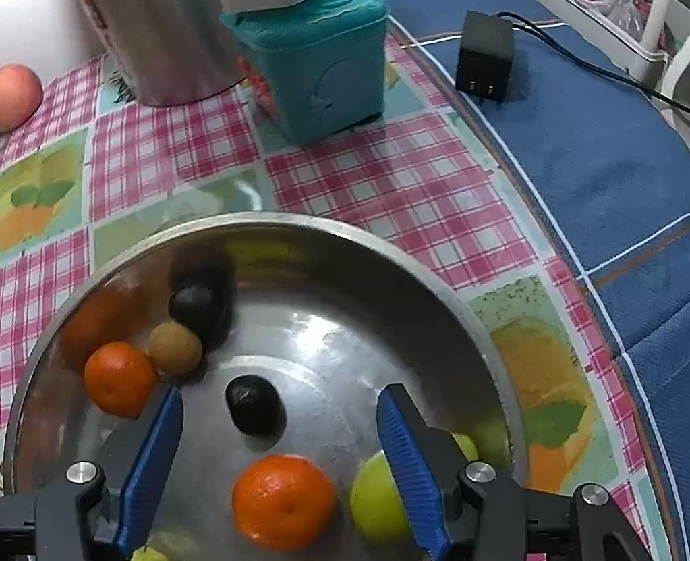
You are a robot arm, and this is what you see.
For pixel 169,23 and pixel 155,485, whose distance to the camera is larger? Return JSON.
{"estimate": "pixel 169,23"}
Say whether pixel 336,530 is located less than 0.071 meters from the camera that shot this. Return JSON.
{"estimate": false}
closest to cam between pixel 92,100 and pixel 148,204? Return JSON.
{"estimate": "pixel 148,204"}
What is the depth value of pixel 341,192? Measure in meters. Return JSON.
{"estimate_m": 0.233}
How far off is pixel 181,11 from whoever took this picture? Measure in meters. Return JSON.
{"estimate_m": 0.222}
